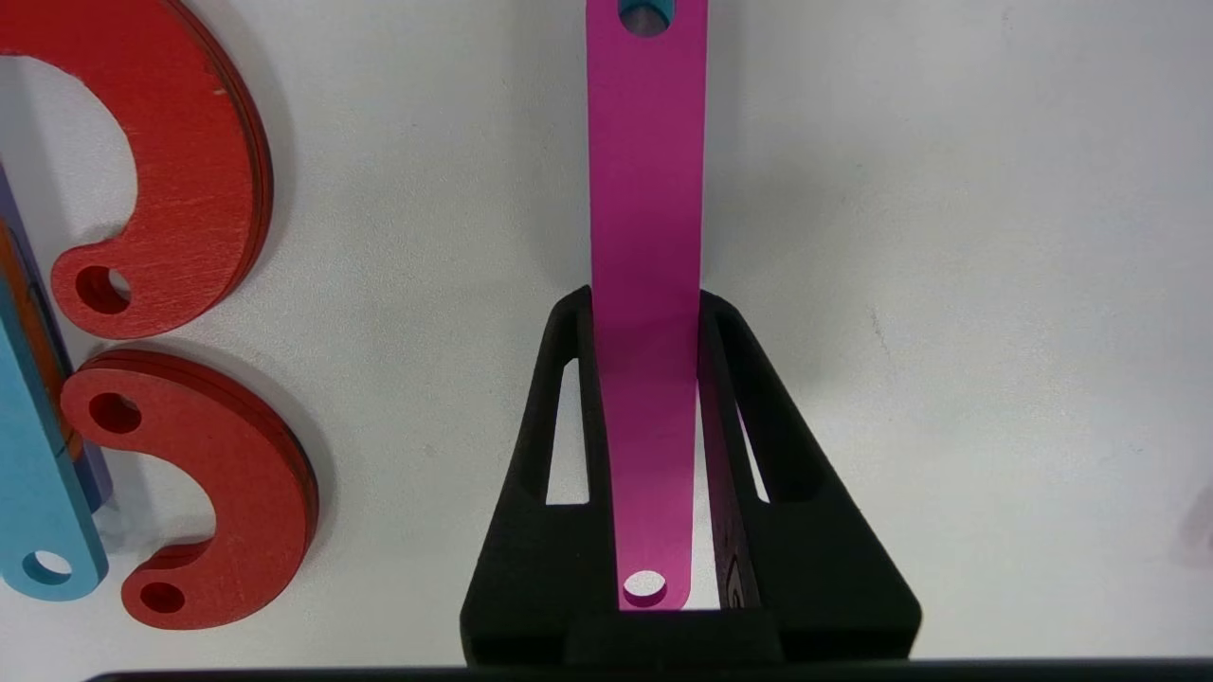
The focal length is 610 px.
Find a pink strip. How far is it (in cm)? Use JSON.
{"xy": [646, 72], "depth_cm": 9.6}
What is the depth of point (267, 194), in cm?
11.7
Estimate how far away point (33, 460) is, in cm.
12.4
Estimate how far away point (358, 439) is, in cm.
14.0
